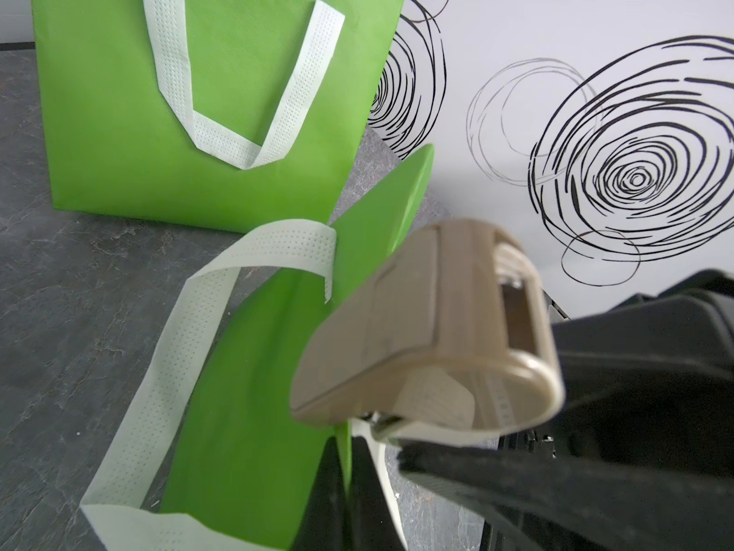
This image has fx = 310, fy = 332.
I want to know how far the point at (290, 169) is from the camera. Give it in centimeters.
28.7
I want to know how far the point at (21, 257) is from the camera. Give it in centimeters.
22.6
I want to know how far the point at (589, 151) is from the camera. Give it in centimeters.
55.3
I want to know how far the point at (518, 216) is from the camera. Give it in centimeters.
65.6
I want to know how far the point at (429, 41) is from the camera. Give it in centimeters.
57.3
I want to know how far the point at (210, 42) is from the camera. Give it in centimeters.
21.7
